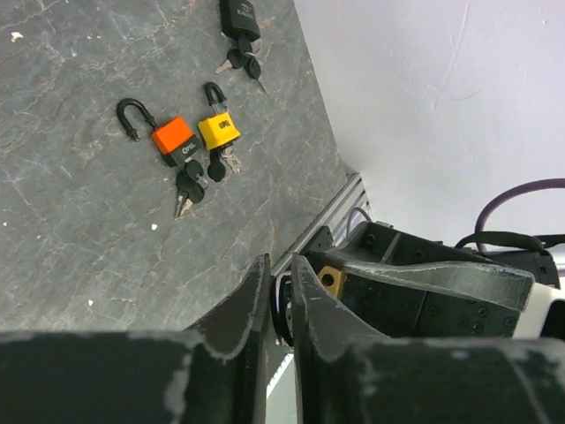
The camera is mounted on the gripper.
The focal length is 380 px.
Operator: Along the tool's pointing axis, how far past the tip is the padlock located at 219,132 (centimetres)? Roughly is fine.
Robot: around 29 centimetres
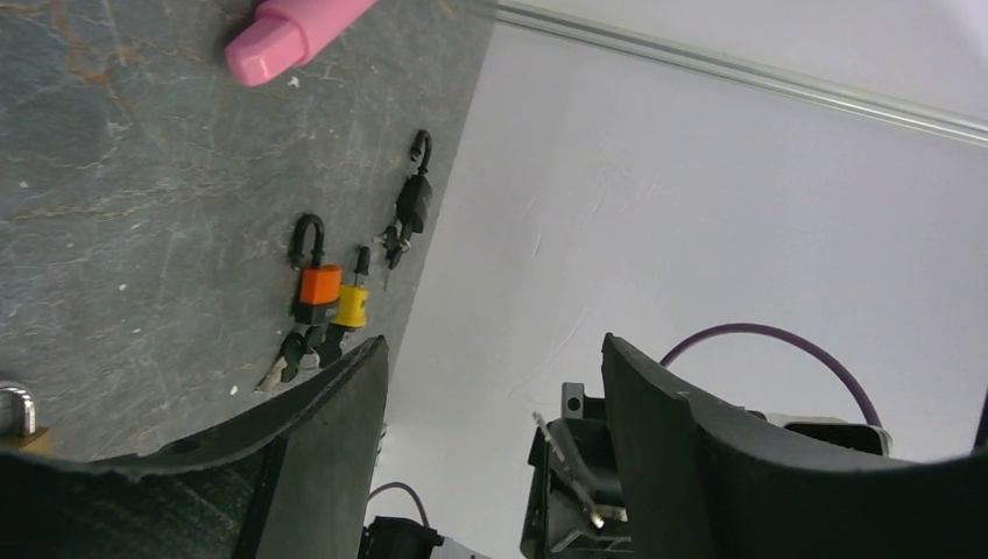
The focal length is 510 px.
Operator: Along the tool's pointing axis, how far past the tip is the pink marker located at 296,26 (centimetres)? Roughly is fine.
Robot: around 17 centimetres
